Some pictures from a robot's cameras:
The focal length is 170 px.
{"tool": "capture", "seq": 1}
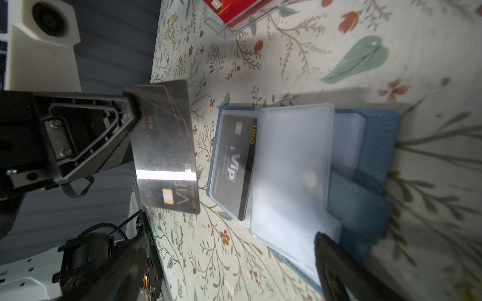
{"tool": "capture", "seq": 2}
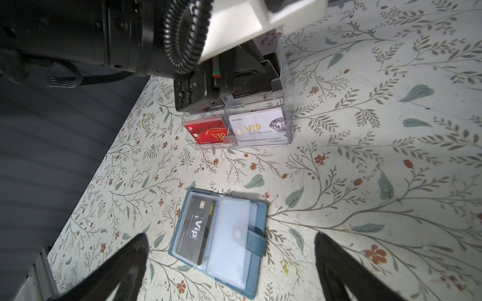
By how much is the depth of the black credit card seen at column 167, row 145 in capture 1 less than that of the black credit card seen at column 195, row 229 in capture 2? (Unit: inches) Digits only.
5.9
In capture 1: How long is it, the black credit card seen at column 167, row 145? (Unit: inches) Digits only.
3.3
